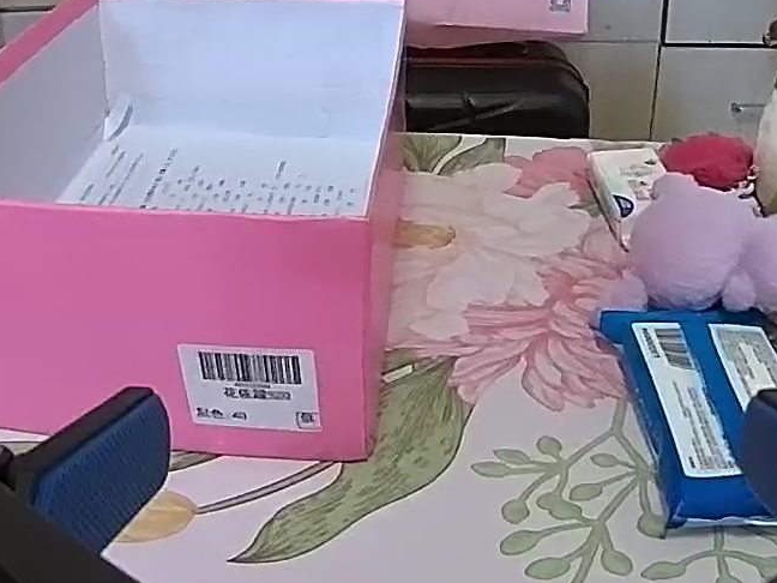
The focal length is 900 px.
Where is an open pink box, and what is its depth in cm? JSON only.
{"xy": [150, 276], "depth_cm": 28.9}
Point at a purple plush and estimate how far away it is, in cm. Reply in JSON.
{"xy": [726, 252], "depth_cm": 39.9}
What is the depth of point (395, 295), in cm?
43.6
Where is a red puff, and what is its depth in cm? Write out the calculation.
Location: (708, 156)
Edges: (659, 152), (753, 168)
Size in the image = sqrt((753 - 659)**2 + (168 - 152)**2) = 95 px
Physical size ~ 5.7 cm
Depth = focal length * physical size / size in the image = 900 * 5.7 / 95 = 54.0 cm
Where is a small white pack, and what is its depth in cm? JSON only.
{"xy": [624, 174], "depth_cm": 51.6}
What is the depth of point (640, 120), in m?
1.302
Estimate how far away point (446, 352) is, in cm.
39.9
